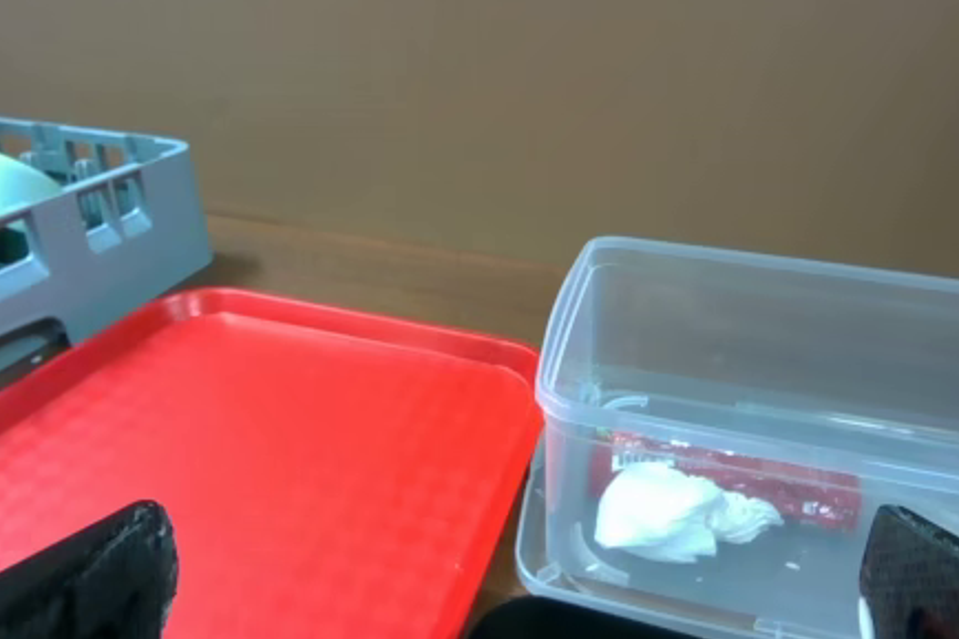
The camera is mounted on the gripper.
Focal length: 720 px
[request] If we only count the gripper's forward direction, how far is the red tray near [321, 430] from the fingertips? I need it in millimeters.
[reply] approx. 259 millimeters
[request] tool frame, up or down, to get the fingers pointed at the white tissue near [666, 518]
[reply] down
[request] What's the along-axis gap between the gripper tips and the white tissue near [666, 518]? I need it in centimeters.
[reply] approx. 15.0 centimeters
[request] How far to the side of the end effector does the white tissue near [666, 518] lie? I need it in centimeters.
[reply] 5.8 centimeters to the right
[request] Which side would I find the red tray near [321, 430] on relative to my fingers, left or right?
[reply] left
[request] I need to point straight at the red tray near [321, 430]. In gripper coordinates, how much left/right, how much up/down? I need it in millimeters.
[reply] 114 millimeters to the left, then 178 millimeters down
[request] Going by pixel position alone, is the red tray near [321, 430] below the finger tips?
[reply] no
